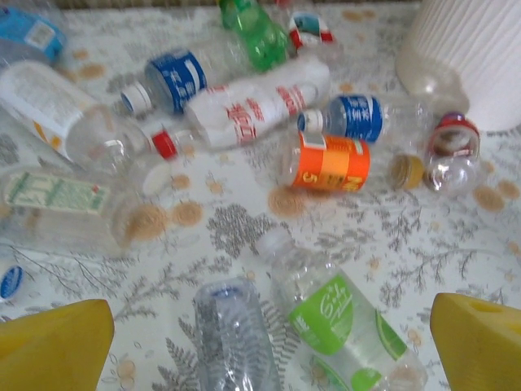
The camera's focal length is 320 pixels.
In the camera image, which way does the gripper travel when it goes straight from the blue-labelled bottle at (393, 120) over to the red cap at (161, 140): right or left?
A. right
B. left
B
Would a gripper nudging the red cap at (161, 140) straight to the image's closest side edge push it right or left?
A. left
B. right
A
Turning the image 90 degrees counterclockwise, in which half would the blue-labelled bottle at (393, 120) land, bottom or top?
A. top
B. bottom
A
